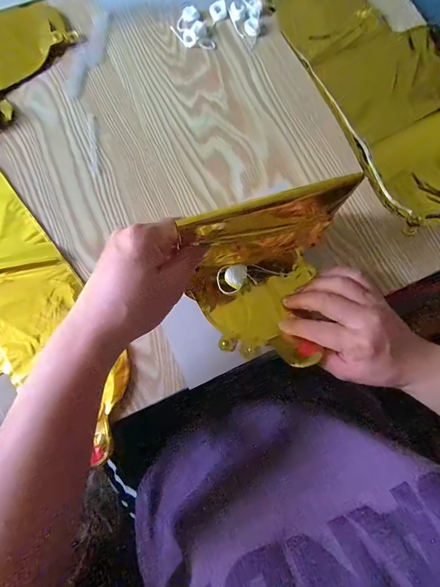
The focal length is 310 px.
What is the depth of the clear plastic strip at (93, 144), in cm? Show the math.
Endpoints: (91, 113), (96, 174)
Real size ≈ 7.2 cm
Size in pixels = √((96 − 91)² + (174 − 113)²) = 61 px
Distance = focal length × real size ÷ size in pixels = 310 × 7.2 ÷ 61 = 36.6 cm
